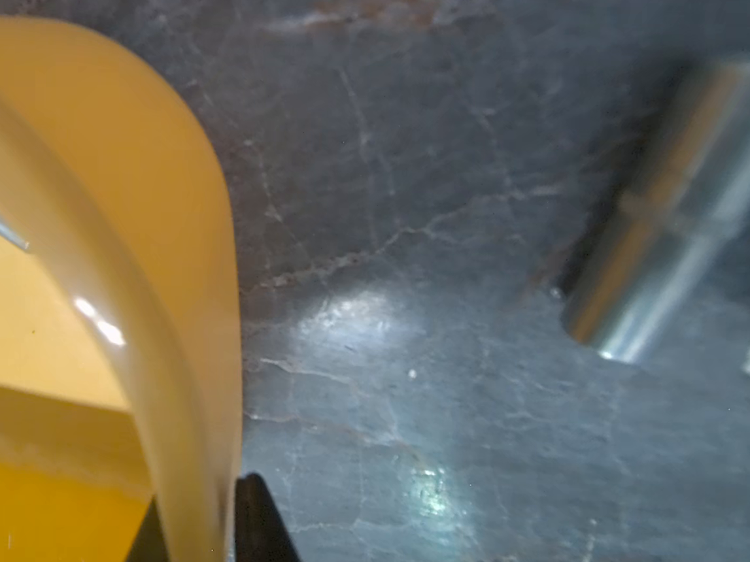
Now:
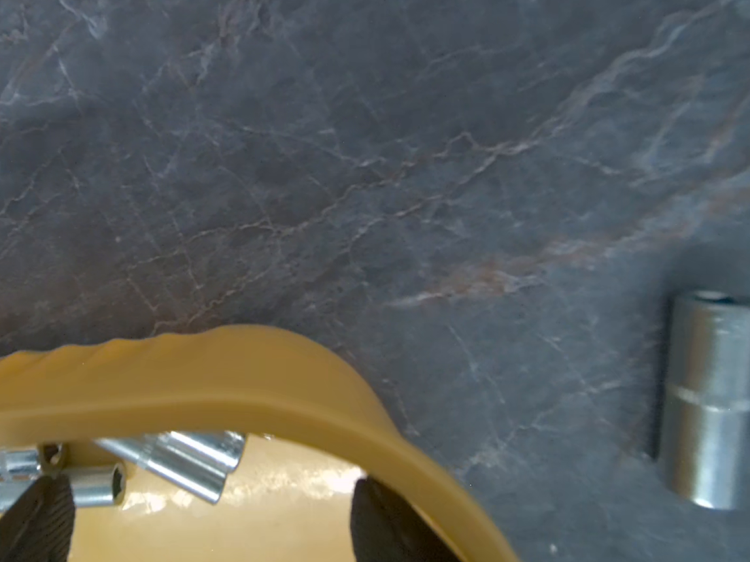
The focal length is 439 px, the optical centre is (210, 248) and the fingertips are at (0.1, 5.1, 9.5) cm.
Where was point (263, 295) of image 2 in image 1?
out of view
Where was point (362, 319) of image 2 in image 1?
[226, 46]
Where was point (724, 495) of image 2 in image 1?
[631, 347]
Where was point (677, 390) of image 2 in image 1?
[633, 204]
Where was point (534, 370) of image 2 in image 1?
[445, 155]
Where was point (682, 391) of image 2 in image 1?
[641, 204]
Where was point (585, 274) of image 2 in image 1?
[565, 6]
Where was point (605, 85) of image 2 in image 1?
out of view
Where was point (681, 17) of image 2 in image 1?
out of view
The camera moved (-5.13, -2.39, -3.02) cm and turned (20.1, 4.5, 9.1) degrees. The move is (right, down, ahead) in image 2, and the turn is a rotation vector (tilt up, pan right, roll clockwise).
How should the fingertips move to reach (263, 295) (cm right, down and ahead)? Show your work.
Same point in image 1: out of view, so can't triangulate
Depth by eye ≈ 13.0 cm
Right of the camera = (x − centre x) × depth ÷ focal length = (263 − 210) × 13.0 ÷ 439 = 1.6 cm
Down from the camera = (y − centre y) × depth ÷ focal length = (295 − 248) × 13.0 ÷ 439 = 1.4 cm
Offset = (right, down, depth) − fingertips = (1.6, 1.4, 13.0) − (0.1, 5.1, 9.5) = (1.5, -3.7, 3.5) cm
Would closing now pinch that exact spot? no
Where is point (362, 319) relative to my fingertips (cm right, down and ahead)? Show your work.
Same point in image 1: (226, 46)
Lens distortion: small
Corrected for the turn = (226, 46) rotated by (-20.1, -4.5, -9.1) degrees = (174, 214)
Disparity in x = 174 − 362 = -188 px
Pixels from centre = 174 − 210 = -36 px
Depth = (focal length × move right − pixels from centre × move ahead) ÷ disparity = (439 × (-5.13) − (-36) × (-3.02)) ÷ (-188) = (-2252.07 − 108.72) ÷ (-188) = -2360.79 ÷ (-188) = 12.6 cm
Right of the camera = (x − centre x) × depth ÷ focal length = (362 − 210) × 12.6 ÷ 439 = 4.4 cm
Down from the camera = (y − centre y) × depth ÷ focal length = (319 − 248) × 12.6 ÷ 439 = 2.0 cm
Offset = (right, down, depth) − fingertips = (4.4, 2.0, 12.6) − (0.1, 5.1, 9.5) = (4.3, -3.1, 3.1) cm
Would closing now pinch that exact spot? no
